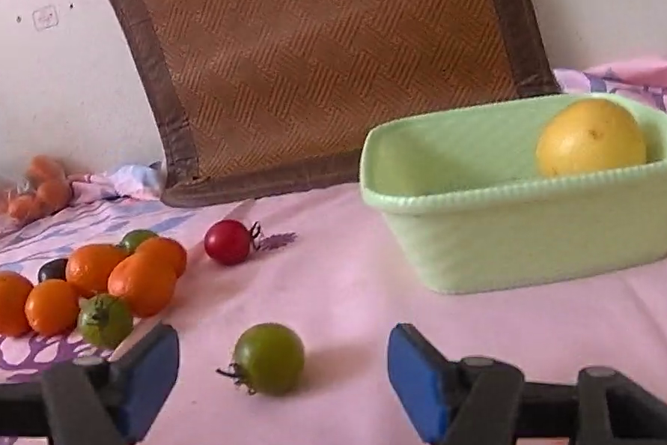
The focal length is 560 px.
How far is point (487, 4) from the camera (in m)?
0.442
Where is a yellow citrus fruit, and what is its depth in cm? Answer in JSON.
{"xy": [591, 138], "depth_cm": 24.2}
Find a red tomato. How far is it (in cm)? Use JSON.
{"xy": [228, 240], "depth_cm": 32.9}
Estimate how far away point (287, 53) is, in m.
0.507
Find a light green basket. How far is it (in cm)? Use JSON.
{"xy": [534, 225], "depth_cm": 21.1}
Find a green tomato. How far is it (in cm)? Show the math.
Pixel: (269, 356)
Edge pixels: (232, 354), (305, 364)
Span in pixels = √((305 − 232)² + (364 − 354)²) = 74 px
Real span ≈ 2.8 cm
Distance = focal length × real span ÷ span in pixels = 560 × 2.8 ÷ 74 = 21.2 cm
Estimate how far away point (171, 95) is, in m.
0.560
